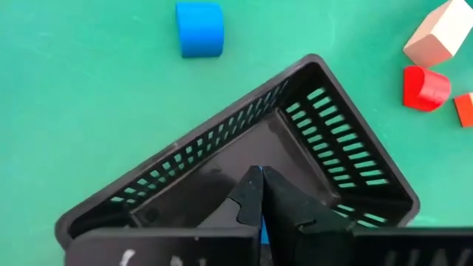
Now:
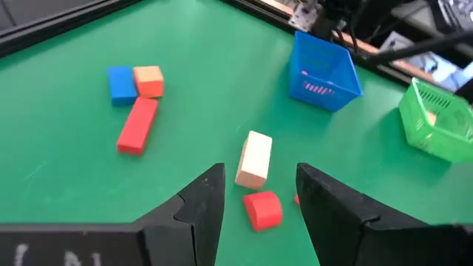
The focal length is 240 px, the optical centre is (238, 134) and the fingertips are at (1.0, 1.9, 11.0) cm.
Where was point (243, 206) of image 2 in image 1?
[402, 78]
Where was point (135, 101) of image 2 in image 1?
out of view
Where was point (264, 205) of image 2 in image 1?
[434, 85]
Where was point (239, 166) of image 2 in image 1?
[418, 30]
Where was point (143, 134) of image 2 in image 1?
out of view
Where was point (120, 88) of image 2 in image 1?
out of view
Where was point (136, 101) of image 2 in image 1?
out of view
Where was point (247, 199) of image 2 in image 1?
[420, 70]
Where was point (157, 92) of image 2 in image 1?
out of view
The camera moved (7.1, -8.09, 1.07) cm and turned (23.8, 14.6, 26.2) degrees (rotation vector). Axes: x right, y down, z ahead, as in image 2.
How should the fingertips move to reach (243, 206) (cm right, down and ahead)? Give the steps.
Match in image 1: (402, 78)
Lens distortion: small
Without the rotation = (402, 78) rotated by (-23.8, -14.6, -26.2) degrees = (306, 133)
Disparity in y = 133 - 206 = -73 px
Pixels from centre = 133 - 134 = -1 px
Depth = (focal length · move down - pixels from centre · move ahead) / disparity = (240 · (-8.09) - (-1) · 1.07) / (-73) = (-1941.6 - (-1.07)) / (-73) = -1940.53 / (-73) = 26.6 cm
Right of the camera = (x - centre x) · depth / focal length = (243 - 238) · 26.6 / 240 = 0.6 cm
Down from the camera = (y - centre y) · depth / focal length = (206 - 134) · 26.6 / 240 = 8.0 cm
From the fingertips = (right, down, depth) - fingertips = (0.6, 8.0, 26.6) - (1.0, 1.9, 11.0) = (-0.4, 6.1, 15.6) cm
Between the fingers? no
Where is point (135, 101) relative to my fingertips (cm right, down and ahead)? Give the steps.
Match in image 1: out of view, so can't triangulate
Depth by eye ≈ 30.4 cm
Right of the camera = (x - centre x) · depth / focal length = (135 - 238) · 30.4 / 240 = -13.0 cm
Down from the camera = (y - centre y) · depth / focal length = (101 - 134) · 30.4 / 240 = -4.2 cm
From the fingertips = (right, down, depth) - fingertips = (-13.0, -4.2, 30.4) - (1.0, 1.9, 11.0) = (-14.0, -6.1, 19.4) cm
Between the fingers? no
